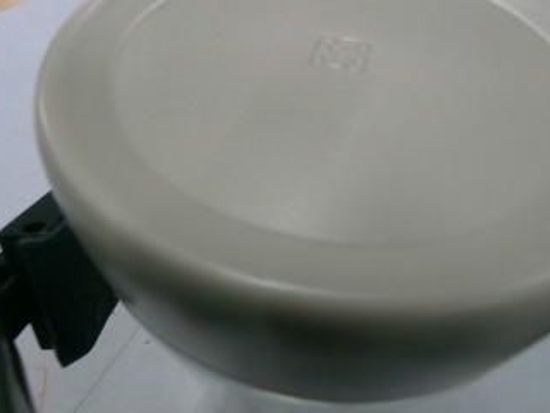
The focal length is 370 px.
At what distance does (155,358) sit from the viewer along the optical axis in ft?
0.575

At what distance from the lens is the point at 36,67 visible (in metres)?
0.299

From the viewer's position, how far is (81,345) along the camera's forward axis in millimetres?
80

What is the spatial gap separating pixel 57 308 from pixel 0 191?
0.651ft

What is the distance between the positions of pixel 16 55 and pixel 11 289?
314 millimetres

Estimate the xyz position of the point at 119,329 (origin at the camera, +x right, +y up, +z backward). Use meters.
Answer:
(-0.075, -0.060, -0.182)

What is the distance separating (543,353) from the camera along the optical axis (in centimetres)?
18.5

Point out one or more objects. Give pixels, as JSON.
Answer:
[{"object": "lid", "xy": [336, 155]}]

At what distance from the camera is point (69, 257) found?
0.073 meters

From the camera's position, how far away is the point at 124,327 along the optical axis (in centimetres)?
18.3

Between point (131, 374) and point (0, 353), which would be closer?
point (0, 353)

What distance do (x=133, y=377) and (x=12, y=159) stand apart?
0.166 meters

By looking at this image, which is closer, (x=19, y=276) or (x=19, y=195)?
(x=19, y=276)

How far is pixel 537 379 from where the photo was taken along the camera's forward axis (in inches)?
6.96

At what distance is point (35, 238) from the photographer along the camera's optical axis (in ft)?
0.225

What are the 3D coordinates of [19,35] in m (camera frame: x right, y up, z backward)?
(-0.216, 0.145, -0.321)

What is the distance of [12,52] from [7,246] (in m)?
0.316
